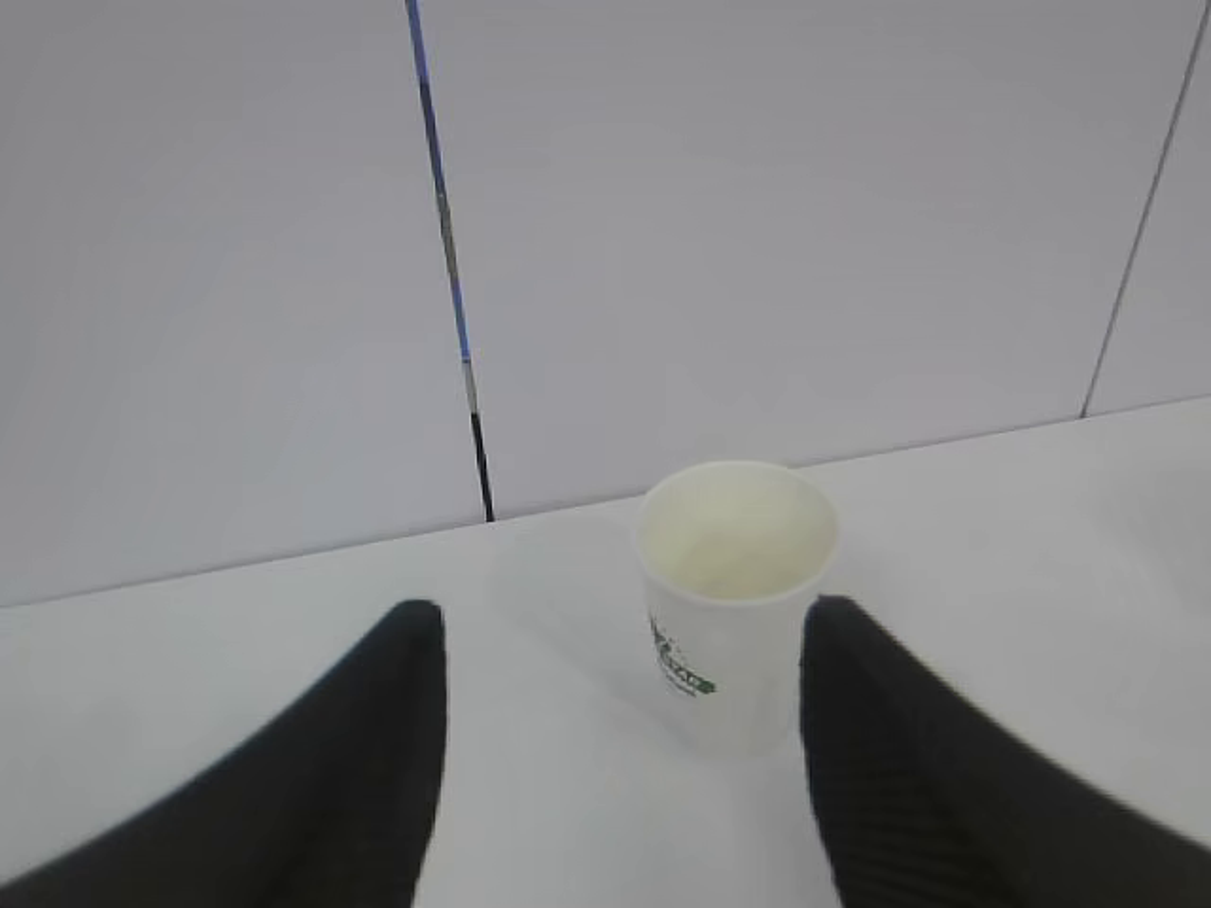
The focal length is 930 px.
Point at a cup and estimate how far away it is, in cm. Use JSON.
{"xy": [740, 606], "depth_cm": 34.8}
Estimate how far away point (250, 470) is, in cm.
51.2
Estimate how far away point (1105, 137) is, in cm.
51.0
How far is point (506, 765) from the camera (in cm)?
42.7
